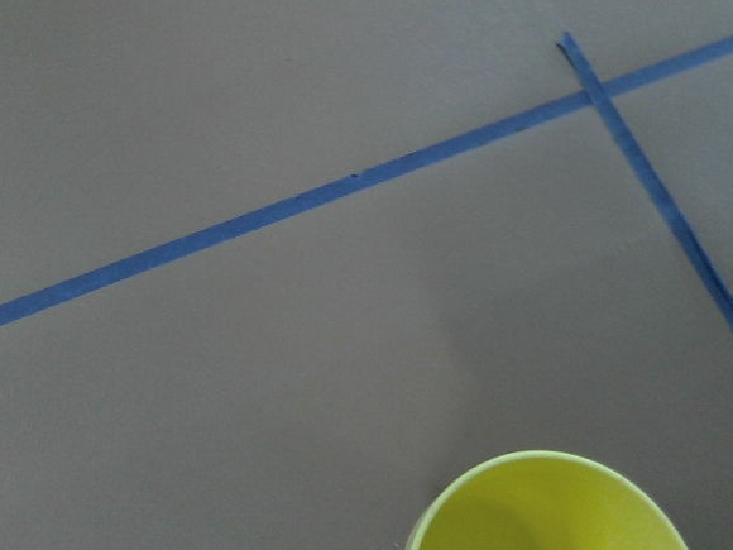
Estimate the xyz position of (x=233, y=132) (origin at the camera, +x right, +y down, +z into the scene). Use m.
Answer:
(-0.071, -0.076, 0.314)

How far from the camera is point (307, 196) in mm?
305

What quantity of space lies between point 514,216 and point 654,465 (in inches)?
5.39

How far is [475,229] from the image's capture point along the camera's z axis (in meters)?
0.305

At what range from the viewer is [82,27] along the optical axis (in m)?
0.329

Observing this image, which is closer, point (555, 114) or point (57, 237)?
point (57, 237)

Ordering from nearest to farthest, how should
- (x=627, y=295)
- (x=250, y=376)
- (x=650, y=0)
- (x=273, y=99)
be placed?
(x=250, y=376)
(x=627, y=295)
(x=273, y=99)
(x=650, y=0)

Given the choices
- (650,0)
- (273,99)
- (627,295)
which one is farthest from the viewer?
(650,0)

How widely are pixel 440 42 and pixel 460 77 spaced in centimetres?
2.6

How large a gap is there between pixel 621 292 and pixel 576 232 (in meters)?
0.038

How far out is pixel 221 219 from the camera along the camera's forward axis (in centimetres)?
29.9

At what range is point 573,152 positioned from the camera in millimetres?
322

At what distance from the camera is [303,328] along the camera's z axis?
11.20 inches

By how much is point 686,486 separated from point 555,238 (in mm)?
132

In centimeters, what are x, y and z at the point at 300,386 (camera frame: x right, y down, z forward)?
(-3.1, 5.2, 27.6)

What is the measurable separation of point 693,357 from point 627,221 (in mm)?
76

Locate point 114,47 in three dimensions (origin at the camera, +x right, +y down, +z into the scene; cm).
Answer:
(-14.0, -12.6, 32.6)

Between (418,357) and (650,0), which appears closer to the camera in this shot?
(418,357)

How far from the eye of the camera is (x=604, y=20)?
0.349 m

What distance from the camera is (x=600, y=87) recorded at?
335 millimetres

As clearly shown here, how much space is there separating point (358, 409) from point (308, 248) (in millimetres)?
83

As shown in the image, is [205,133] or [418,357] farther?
[205,133]

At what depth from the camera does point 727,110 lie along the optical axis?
336 millimetres
